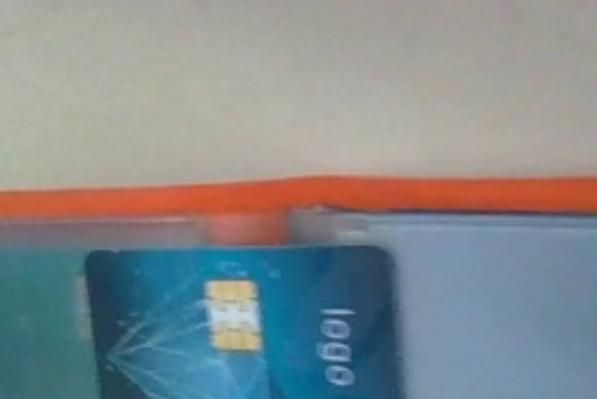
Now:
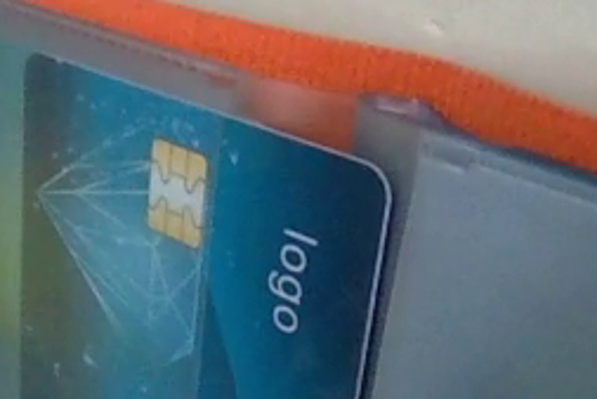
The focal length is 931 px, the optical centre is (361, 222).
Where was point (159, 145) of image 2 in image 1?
[211, 284]
